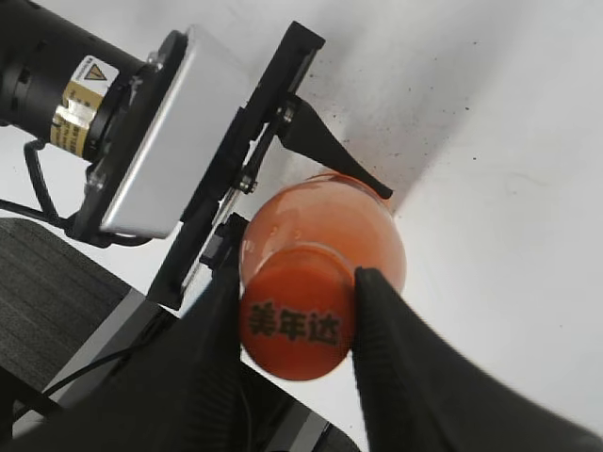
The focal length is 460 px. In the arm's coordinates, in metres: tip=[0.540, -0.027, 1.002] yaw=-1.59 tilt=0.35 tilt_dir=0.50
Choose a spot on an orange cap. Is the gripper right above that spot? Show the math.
Orange cap: at (299, 323)
Where the gripper would land: (299, 305)
Error right in the picture ~ 0.002 m
Error up in the picture ~ 0.000 m
Picture right, in the arm's axes = (cos(yaw), sin(yaw)) = (cos(-1.59), sin(-1.59)) = (-0.019, -1.000)
Picture up, in the arm's axes = (-sin(yaw), cos(yaw)) = (1.000, -0.019)
Move = error right * picture right + error up * picture up = 0.002 * (-0.019, -1.000) + 0.000 * (1.000, -0.019) = (0.000, -0.002) m
Goal = tip + move = (0.540, -0.027) + (0.000, -0.002) = (0.540, -0.029) m
Length of the move = sqrt(0.000**2 + (-0.002)**2) = 0.002 m
Lined up (within 0.02 m)? 0.002 < 0.02, so yes
